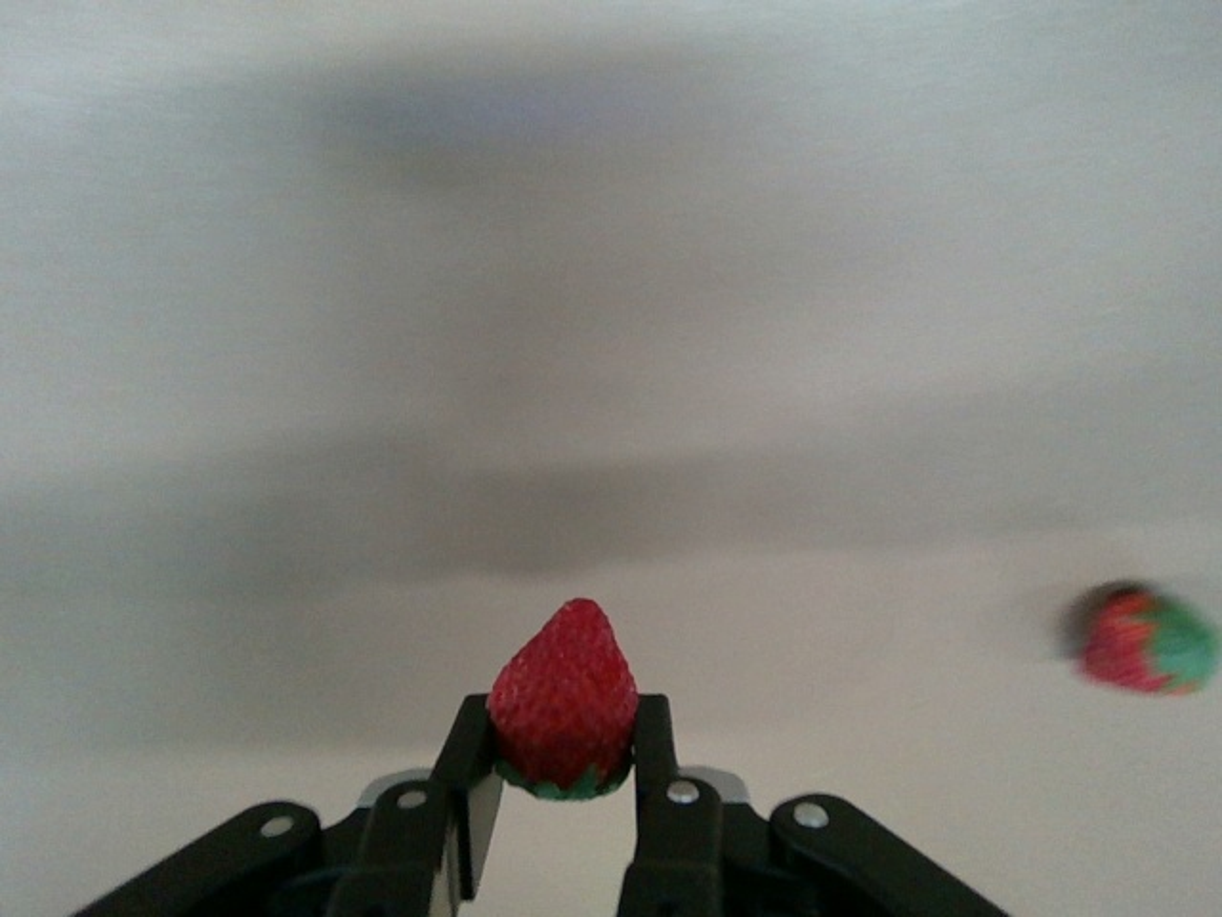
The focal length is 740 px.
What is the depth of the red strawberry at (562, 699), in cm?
13.7
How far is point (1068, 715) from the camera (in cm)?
25.8
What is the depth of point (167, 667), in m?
0.276
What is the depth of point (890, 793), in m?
0.284
